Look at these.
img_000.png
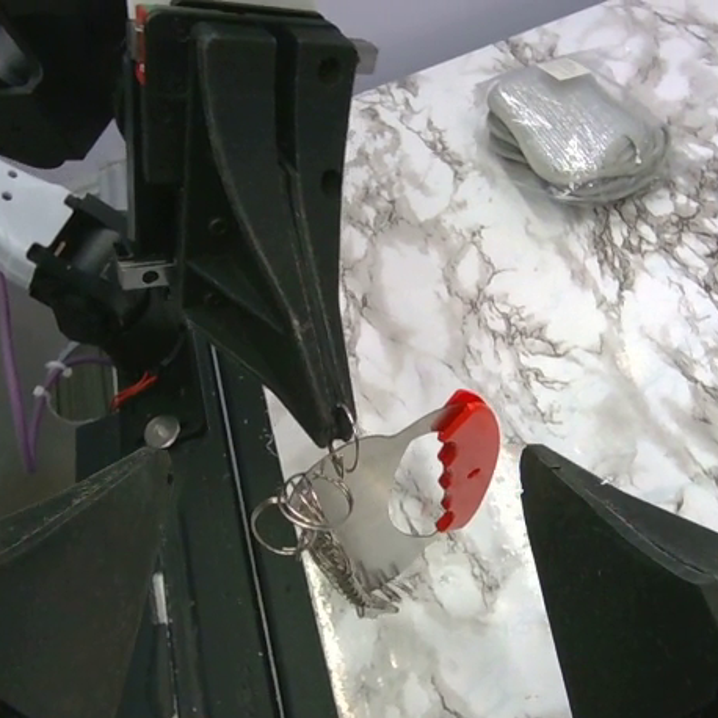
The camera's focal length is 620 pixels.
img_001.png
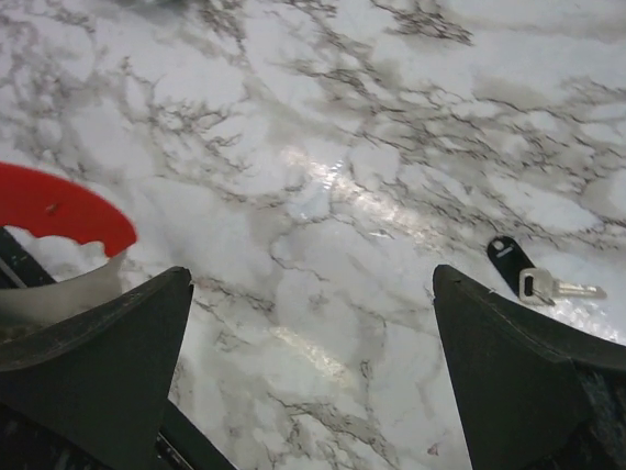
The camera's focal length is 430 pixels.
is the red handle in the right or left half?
Left.
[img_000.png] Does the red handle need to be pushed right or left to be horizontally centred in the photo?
Left.
